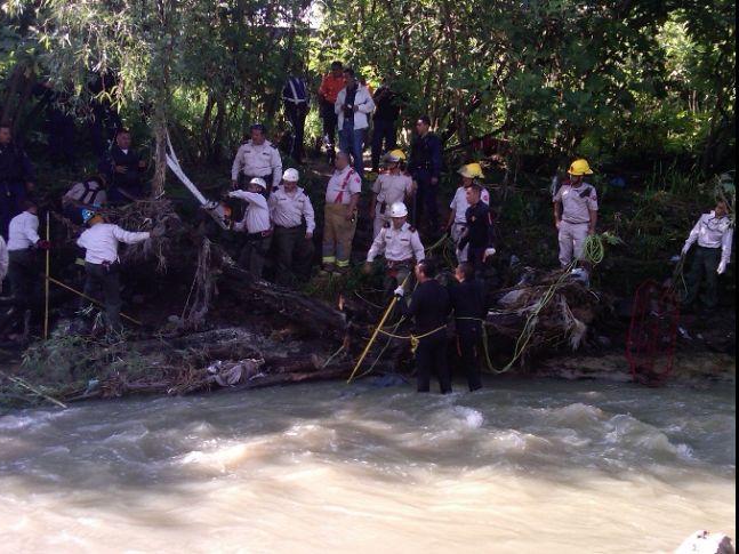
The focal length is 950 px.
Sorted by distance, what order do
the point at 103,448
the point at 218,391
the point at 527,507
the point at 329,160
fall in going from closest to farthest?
the point at 527,507, the point at 103,448, the point at 218,391, the point at 329,160

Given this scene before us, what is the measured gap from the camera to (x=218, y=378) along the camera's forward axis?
1167 cm

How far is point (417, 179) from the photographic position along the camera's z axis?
1447cm

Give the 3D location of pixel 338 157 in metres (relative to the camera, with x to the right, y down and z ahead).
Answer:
(-0.44, -1.70, 13.47)

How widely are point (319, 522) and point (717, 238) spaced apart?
7.68 metres

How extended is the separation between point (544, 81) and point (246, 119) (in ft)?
15.8

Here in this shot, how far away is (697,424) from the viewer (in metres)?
10.6

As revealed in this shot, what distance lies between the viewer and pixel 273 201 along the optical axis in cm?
1338

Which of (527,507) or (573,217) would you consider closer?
(527,507)

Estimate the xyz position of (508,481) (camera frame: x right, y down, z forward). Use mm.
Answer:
(1265, 1856, 8652)

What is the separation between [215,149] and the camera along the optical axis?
16.1 metres

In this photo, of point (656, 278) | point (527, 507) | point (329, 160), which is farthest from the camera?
point (329, 160)

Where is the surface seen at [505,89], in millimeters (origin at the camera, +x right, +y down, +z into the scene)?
(2044, -2817, 14334)

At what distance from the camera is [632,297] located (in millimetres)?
13503

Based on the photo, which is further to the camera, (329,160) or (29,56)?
(329,160)

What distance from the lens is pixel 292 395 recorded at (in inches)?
454

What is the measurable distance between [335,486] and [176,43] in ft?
21.4

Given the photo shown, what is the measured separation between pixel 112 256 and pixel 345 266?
10.8 ft

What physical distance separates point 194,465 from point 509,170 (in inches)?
345

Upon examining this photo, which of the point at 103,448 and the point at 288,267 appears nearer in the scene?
the point at 103,448

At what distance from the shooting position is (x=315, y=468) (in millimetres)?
8842

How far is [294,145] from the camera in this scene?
1629cm

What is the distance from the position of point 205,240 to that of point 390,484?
555cm
